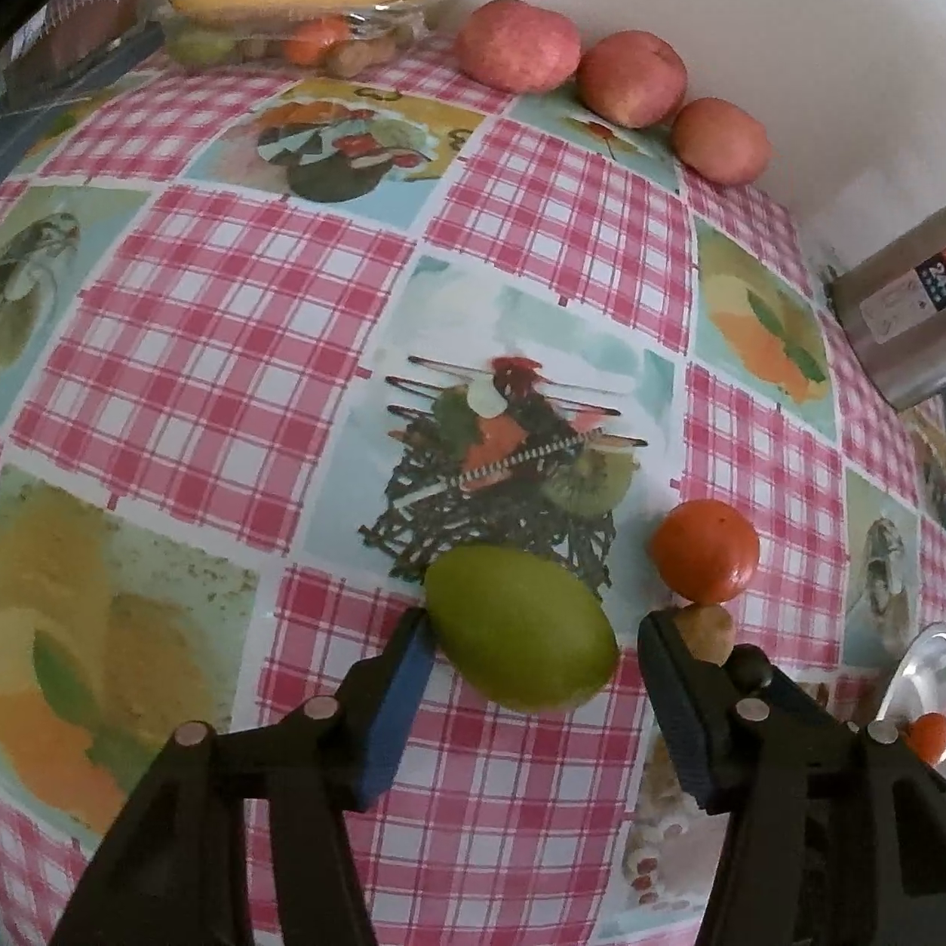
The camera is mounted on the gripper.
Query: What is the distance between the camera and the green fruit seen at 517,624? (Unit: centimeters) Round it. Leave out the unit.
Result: 10
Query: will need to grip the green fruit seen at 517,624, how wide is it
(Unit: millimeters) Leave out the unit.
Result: 36
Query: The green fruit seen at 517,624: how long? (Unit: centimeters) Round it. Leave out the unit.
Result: 5
